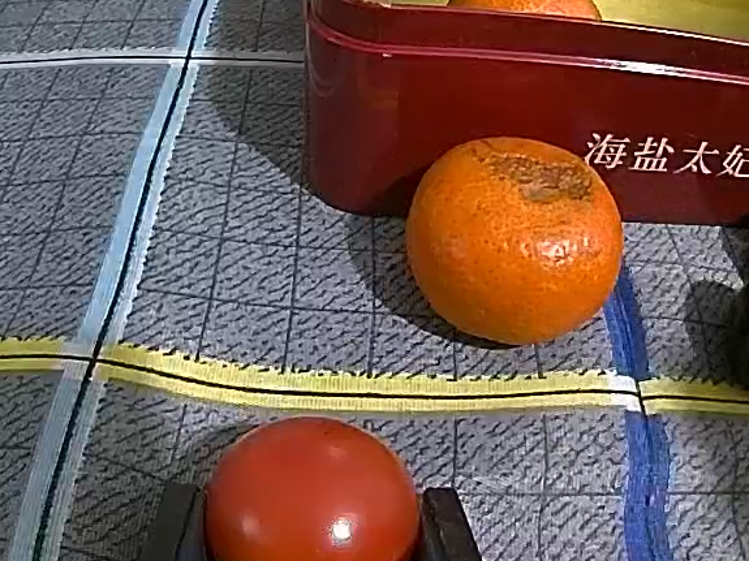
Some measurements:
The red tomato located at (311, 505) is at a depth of 10cm.
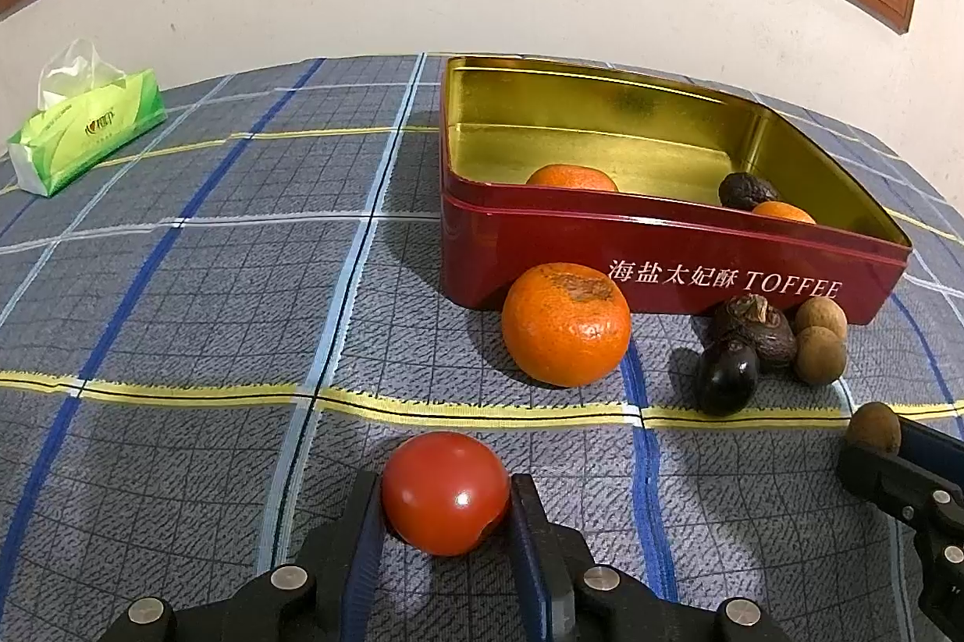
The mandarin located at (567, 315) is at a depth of 14cm.
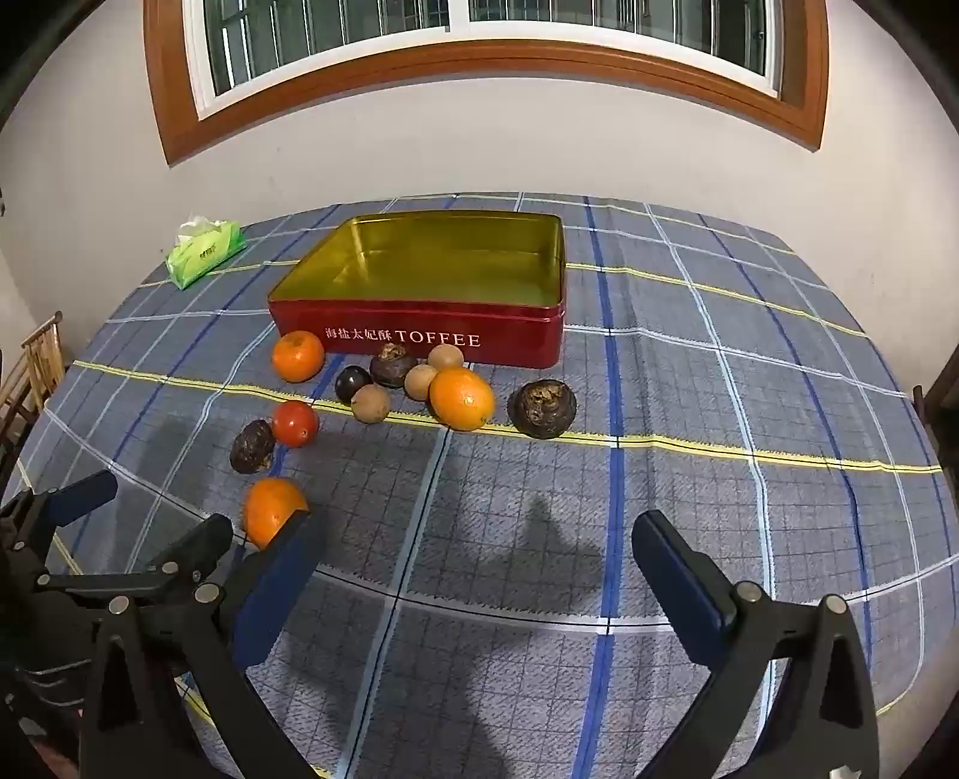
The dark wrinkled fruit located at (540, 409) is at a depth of 21cm.
